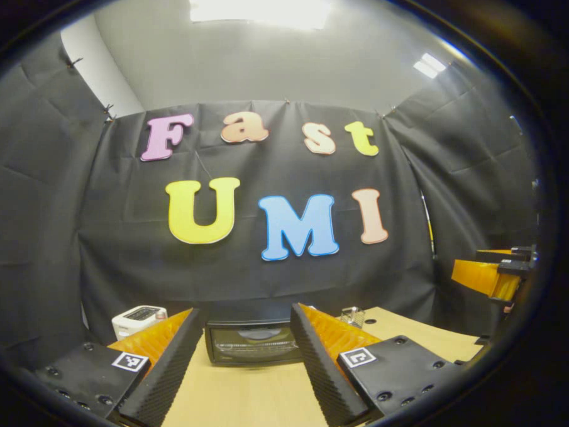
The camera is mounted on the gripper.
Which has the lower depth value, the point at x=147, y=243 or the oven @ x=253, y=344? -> Should be the oven @ x=253, y=344.
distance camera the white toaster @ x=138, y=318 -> It's 44 centimeters away.
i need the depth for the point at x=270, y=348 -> The camera is 48 centimeters from the point at x=270, y=348.
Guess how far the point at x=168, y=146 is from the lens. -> Around 95 centimeters.
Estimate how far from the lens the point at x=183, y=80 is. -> Roughly 188 centimeters.
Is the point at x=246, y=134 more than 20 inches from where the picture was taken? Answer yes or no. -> yes
